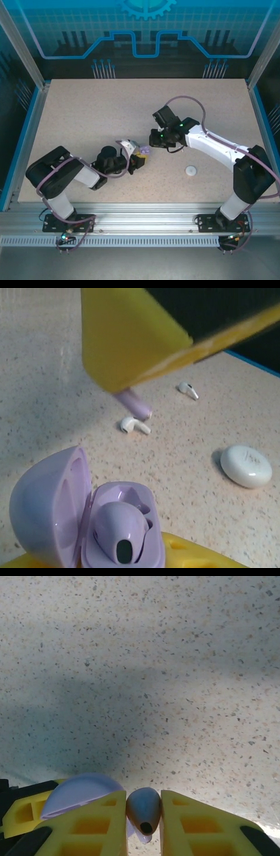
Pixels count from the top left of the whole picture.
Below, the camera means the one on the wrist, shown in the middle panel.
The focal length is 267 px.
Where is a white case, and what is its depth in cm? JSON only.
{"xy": [246, 465], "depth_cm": 24.7}
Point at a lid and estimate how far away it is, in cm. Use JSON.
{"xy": [48, 506], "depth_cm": 5.6}
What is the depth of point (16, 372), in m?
0.30
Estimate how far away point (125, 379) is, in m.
0.08
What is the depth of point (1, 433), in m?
0.23
